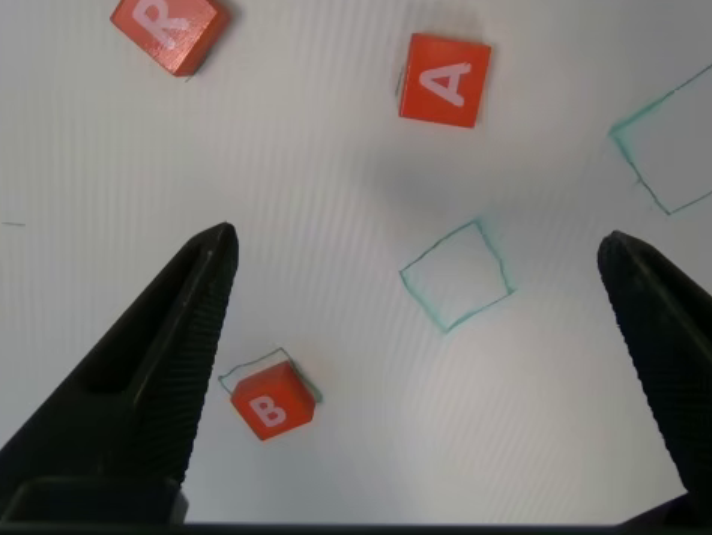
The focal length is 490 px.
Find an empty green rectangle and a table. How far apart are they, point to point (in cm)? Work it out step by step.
Empty green rectangle: at (458, 275), depth ≈ 22.4 cm
Table: at (356, 173), depth ≈ 20.7 cm
Difference in the image plane ≈ 6.4 cm
Depth difference = 22.4 - 20.7 = 1.7 cm
Straight-line distance = sqrt(difference in the image plane^2 + depth difference^2) = sqrt(6.4^2 + 1.7^2) = 6.6 cm
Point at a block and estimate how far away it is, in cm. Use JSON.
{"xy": [446, 80], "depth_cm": 17.7}
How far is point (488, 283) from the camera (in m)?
0.225
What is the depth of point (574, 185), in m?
0.206
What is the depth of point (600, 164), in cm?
20.3
